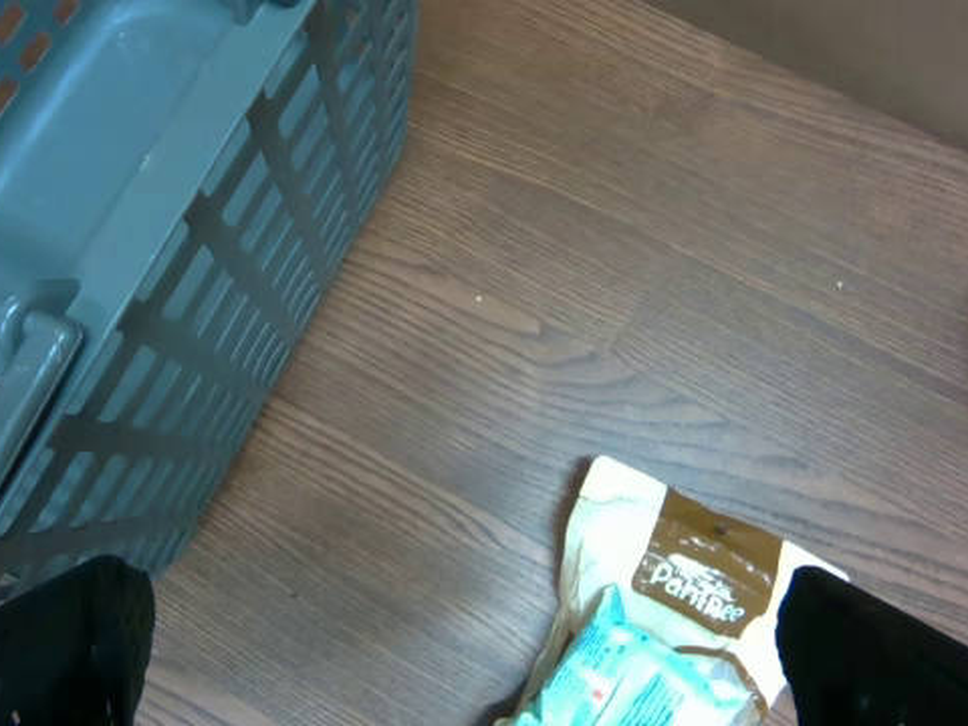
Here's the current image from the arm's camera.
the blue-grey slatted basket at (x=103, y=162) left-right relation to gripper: left
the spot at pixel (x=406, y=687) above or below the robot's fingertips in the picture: below
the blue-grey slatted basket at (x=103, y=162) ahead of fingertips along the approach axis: 36 centimetres
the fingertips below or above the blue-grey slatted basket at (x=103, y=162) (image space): below
